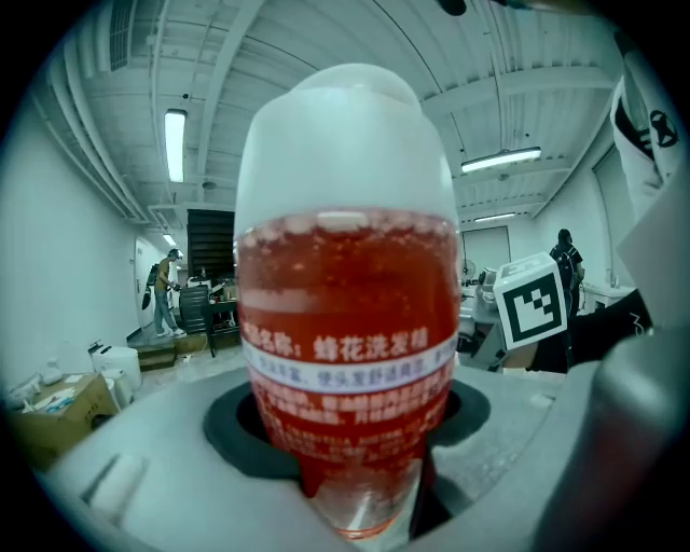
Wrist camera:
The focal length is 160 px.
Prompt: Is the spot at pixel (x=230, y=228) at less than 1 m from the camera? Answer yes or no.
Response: No.

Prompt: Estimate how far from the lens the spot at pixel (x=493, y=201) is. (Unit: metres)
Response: 3.22 m.

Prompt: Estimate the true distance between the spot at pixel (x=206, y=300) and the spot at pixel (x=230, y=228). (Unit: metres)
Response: 1.84 m.

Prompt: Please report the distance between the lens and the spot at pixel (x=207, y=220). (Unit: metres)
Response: 2.78 m.

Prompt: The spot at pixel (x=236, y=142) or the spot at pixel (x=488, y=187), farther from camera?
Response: The spot at pixel (x=488, y=187).

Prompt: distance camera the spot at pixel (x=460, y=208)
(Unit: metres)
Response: 3.95 m.

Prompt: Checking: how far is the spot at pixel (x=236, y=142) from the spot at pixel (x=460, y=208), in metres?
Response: 5.27 m.

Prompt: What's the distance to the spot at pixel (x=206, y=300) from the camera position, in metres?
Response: 2.35 m.

